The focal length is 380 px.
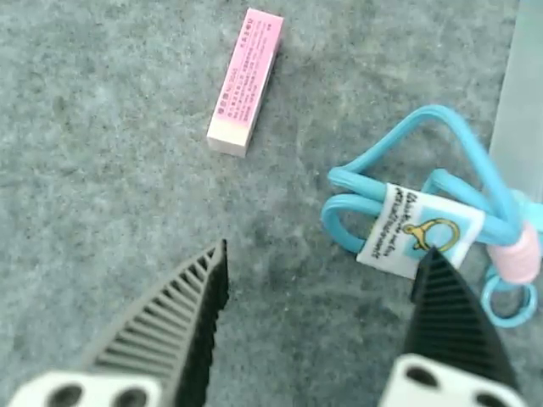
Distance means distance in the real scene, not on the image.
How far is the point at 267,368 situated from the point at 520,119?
14.0cm

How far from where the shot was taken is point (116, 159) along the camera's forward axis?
152mm

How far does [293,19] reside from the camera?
0.165 metres

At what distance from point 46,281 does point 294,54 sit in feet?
0.436

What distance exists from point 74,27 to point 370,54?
0.416ft

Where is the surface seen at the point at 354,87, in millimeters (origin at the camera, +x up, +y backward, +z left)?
(49, -159, -35)

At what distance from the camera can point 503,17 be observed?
0.547 ft

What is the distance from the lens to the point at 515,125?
15.6 centimetres

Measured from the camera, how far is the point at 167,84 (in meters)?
0.159

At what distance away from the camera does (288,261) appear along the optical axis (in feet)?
0.476

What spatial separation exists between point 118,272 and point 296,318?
69mm

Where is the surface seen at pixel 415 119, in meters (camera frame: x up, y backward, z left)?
(0.031, -0.140, -0.053)

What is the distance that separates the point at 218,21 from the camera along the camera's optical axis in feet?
0.540

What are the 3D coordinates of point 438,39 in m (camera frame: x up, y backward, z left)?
(0.071, -0.164, -0.072)

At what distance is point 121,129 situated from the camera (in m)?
0.155

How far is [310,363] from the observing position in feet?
0.455

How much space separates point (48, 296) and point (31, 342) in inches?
0.67

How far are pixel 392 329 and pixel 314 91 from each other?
98 millimetres
